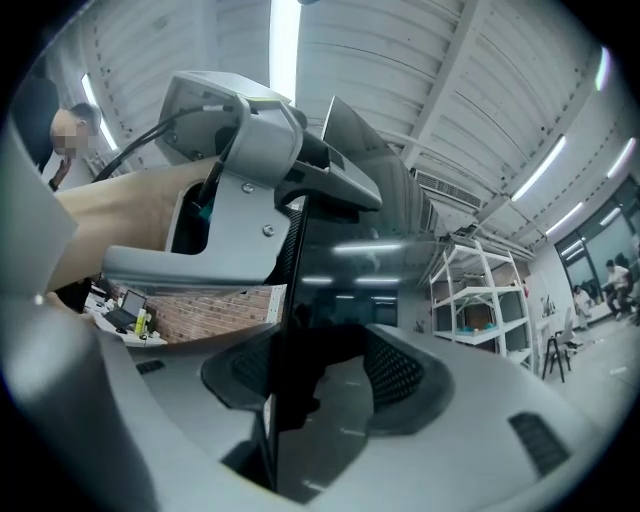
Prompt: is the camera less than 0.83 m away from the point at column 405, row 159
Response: No.

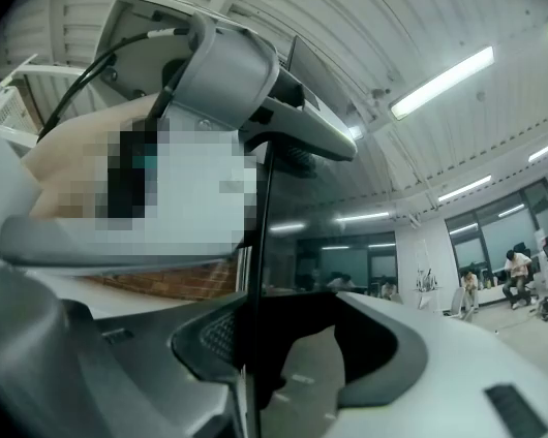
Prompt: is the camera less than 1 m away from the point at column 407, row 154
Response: No.

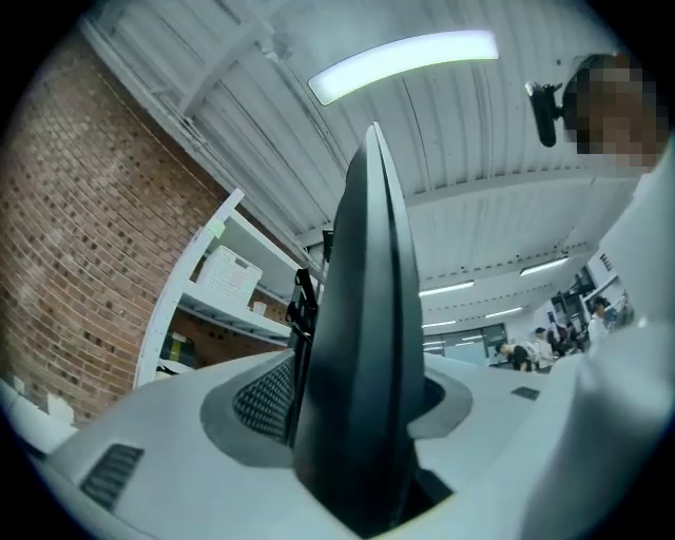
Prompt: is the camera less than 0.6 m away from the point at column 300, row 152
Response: No.

